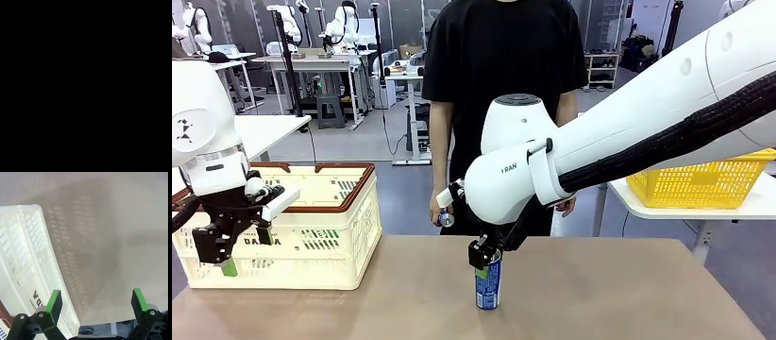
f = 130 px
[request] Which of these two is further from the camera: point 150,297, the basket at pixel 13,252?
A: the basket at pixel 13,252
B: point 150,297
[reply] B: point 150,297
[request] Say how far point 4,250 is from the basket at pixel 13,252.
A: 1.6 inches
B: 0.8 inches
[reply] B: 0.8 inches
[request] How far is point 144,236 from where the picture was taken?
A: 10.3 inches
B: 18.2 inches
[reply] A: 10.3 inches
[request] Please tell me the depth of point 122,320 as seen from the camera.
A: 30.8 inches
B: 67.2 inches
C: 14.1 inches
[reply] C: 14.1 inches
[request] Depth reading at point 146,290?
A: 4.4 inches
B: 7.3 inches
C: 2.6 inches
D: 12.2 inches
[reply] D: 12.2 inches
[request] Check which of point 46,321 and point 28,288 is farther from the camera.
A: point 46,321
B: point 28,288
[reply] B: point 28,288
[request] Is the camera more than 2.7 inches away from point 4,250?
A: Yes
B: No
[reply] A: Yes
